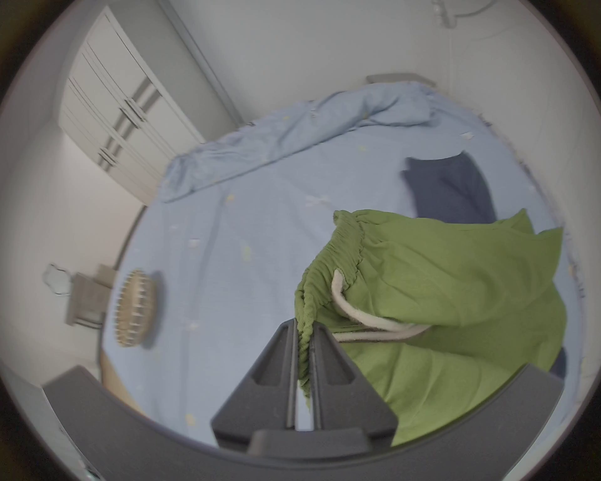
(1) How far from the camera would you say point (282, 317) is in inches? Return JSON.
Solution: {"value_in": 10.5}
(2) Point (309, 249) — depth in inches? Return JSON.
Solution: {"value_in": 12.3}
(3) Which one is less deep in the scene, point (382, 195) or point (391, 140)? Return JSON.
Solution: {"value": "point (382, 195)"}
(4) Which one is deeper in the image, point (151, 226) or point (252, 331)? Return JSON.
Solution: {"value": "point (151, 226)"}
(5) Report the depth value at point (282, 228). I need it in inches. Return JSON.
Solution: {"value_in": 14.1}
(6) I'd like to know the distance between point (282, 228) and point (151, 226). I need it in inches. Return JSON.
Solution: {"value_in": 33.3}
